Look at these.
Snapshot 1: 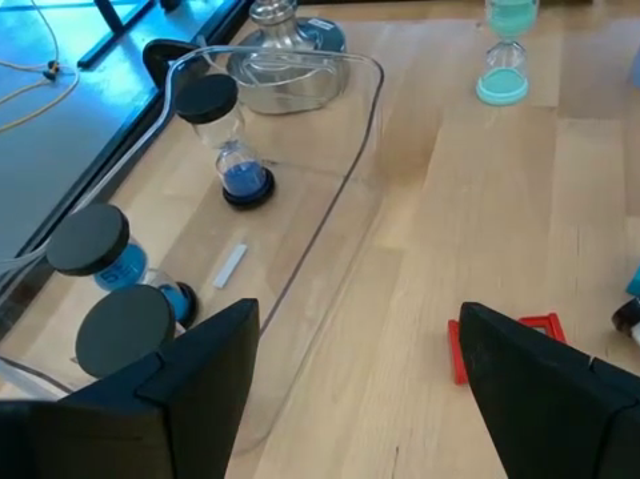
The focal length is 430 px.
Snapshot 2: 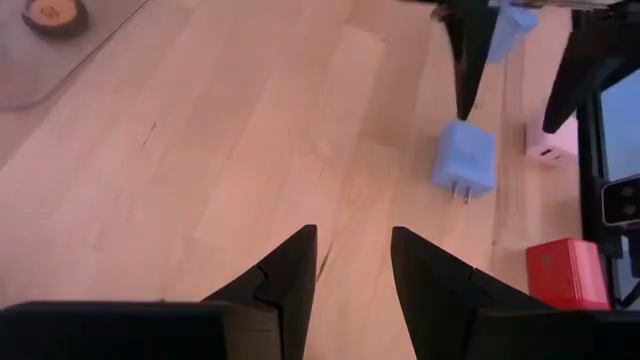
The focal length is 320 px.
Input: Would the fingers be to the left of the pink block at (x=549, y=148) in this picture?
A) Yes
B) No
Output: A
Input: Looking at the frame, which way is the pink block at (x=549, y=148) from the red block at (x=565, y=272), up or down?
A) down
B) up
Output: B
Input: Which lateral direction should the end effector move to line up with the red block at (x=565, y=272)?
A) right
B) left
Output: A
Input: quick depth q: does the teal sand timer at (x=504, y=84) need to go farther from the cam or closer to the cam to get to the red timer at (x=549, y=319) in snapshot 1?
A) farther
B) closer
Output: B
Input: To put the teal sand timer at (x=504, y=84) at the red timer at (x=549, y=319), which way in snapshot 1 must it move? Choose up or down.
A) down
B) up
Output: A
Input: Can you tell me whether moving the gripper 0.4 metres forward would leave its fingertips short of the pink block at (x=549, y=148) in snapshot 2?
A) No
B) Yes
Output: A
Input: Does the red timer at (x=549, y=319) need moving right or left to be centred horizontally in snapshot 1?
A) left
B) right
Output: A
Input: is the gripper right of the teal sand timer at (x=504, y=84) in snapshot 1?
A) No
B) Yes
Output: A
